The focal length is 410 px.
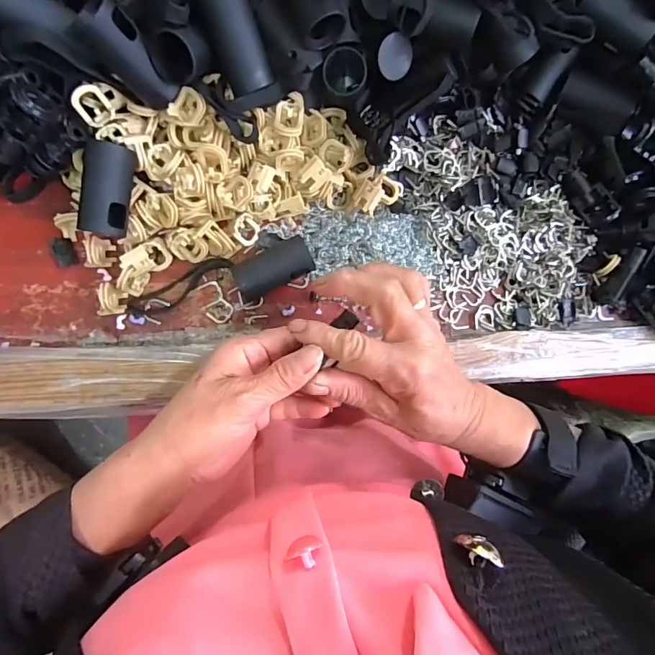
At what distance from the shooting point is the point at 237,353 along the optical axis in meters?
0.23

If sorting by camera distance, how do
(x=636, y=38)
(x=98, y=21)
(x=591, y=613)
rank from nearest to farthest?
(x=591, y=613)
(x=98, y=21)
(x=636, y=38)

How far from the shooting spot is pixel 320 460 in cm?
30.8

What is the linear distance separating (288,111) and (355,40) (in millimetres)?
68

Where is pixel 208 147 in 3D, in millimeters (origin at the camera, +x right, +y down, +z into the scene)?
(-87, -131, 298)

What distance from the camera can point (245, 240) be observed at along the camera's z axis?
333mm

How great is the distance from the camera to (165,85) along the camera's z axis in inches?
10.97

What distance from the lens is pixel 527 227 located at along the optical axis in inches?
14.37

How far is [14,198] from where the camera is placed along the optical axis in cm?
31.1

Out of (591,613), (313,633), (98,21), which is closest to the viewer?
(313,633)

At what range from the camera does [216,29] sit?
0.868 feet

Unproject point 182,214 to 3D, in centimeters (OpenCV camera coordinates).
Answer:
(-11.1, -8.6, 31.2)

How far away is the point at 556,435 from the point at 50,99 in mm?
397

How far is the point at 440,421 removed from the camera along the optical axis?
0.24m

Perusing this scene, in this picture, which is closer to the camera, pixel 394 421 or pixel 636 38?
pixel 394 421

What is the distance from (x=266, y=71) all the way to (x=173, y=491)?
0.898ft

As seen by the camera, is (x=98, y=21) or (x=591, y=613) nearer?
(x=591, y=613)

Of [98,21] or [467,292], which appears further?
[467,292]

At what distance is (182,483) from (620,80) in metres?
0.45

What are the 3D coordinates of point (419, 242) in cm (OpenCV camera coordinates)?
(7.9, -7.3, 35.2)

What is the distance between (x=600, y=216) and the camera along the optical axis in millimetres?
364

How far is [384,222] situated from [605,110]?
21.6 cm

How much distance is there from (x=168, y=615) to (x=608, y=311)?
0.43 metres
